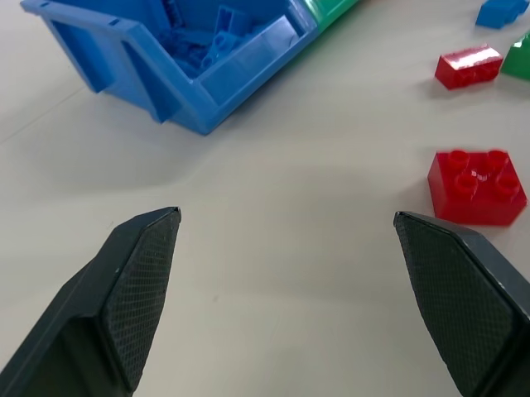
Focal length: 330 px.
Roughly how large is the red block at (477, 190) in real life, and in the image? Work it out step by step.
Real size ≈ 3.4 cm
Endpoints: (477, 152), (477, 224)
Size in pixels = 224 − 152 = 72 px
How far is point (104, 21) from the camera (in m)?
0.190
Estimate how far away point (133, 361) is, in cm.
6.7
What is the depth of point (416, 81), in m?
0.223
